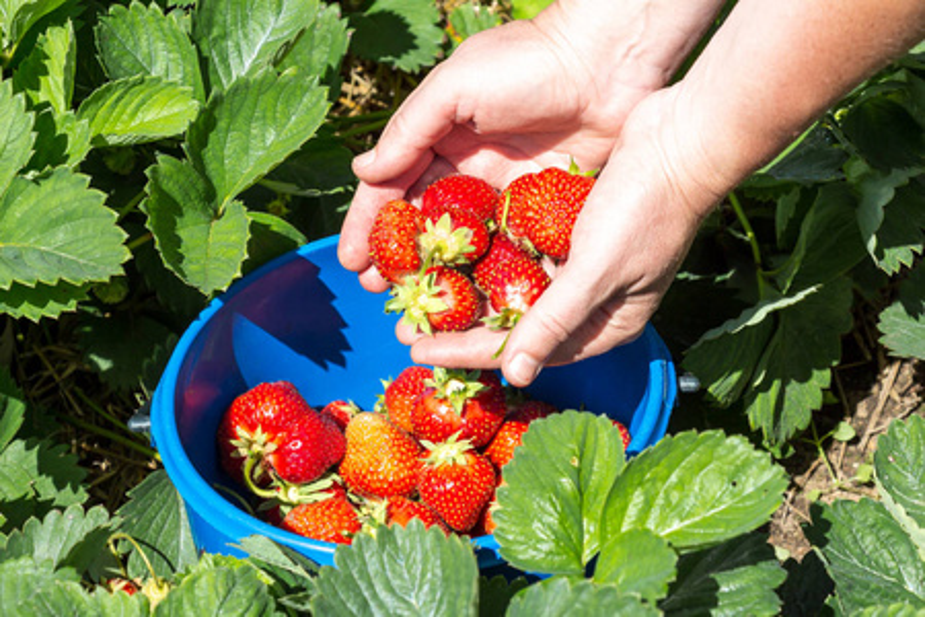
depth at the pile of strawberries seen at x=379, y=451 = 83 cm.
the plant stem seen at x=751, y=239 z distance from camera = 92 cm.
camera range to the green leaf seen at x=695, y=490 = 63 cm.
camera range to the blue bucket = 90 cm.
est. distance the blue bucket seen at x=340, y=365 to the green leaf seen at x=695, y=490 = 32 cm.
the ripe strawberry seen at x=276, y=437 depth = 82 cm.
